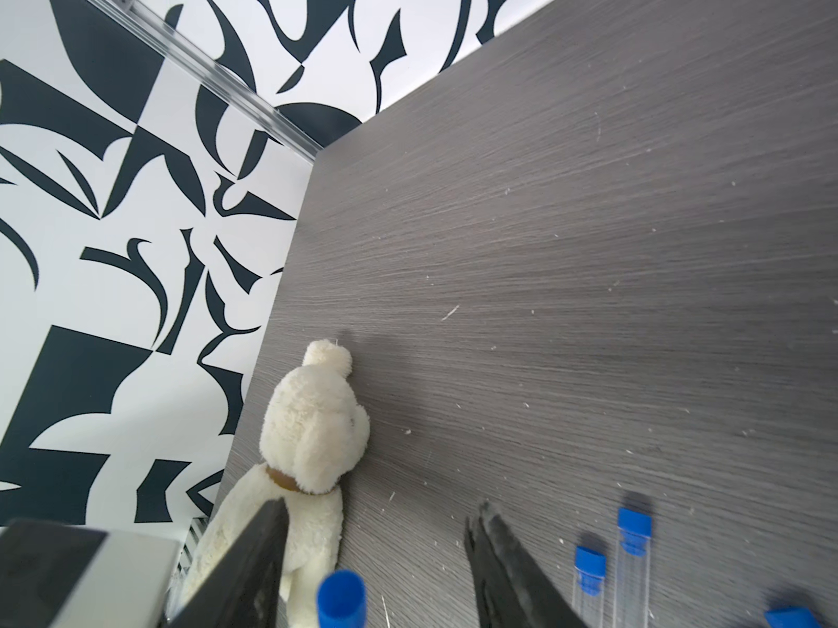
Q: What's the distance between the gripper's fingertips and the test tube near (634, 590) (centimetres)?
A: approximately 19.2 centimetres
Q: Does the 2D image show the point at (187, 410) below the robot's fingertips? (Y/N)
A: N
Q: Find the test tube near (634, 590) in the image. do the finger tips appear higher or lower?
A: higher
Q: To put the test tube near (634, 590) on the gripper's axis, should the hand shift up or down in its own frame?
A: down
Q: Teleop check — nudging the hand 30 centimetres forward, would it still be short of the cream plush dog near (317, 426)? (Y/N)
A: N
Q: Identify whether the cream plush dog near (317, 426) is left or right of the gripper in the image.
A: left
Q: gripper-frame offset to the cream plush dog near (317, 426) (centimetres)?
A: left by 6.4 centimetres / down by 13.0 centimetres / forward by 17.3 centimetres
